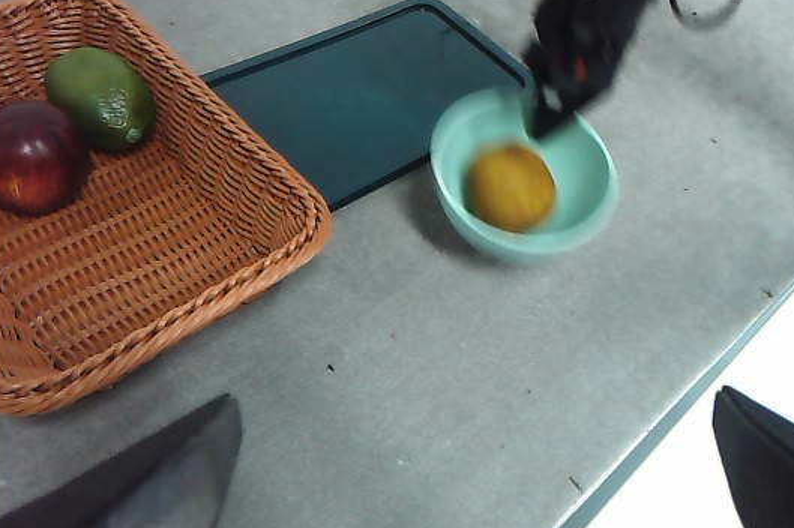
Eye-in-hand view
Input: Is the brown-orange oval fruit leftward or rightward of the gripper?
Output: Right, no doubt.
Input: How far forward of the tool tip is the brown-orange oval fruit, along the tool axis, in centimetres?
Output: 33.7 cm ahead.
